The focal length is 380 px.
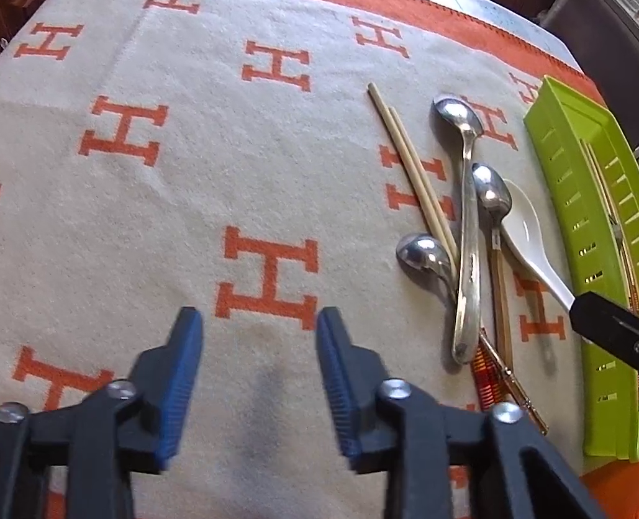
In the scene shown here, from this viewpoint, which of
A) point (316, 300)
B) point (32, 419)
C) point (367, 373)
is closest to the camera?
point (32, 419)

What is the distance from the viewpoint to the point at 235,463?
5.61 inches

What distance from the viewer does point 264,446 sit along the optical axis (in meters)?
0.149

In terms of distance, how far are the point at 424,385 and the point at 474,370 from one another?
33 mm

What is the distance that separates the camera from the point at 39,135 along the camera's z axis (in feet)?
0.545

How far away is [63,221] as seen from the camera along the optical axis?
0.512 feet

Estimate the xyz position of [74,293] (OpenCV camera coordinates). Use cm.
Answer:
(-10.9, 1.8, 14.7)

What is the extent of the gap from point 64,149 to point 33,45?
0.382 feet

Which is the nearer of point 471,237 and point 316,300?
point 316,300

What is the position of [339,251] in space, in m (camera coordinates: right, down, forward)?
(0.010, -0.004, 0.193)

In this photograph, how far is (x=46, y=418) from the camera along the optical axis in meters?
0.063

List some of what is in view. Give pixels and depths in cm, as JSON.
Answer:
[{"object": "cloth", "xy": [146, 195], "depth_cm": 17.4}]

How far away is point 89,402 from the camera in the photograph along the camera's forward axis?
0.071 m

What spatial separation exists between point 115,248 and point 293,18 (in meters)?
0.227

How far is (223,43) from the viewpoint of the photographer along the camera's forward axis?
0.755 ft

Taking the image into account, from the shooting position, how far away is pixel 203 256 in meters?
0.172

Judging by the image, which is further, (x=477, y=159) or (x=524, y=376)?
(x=477, y=159)

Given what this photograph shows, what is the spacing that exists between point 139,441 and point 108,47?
251 mm
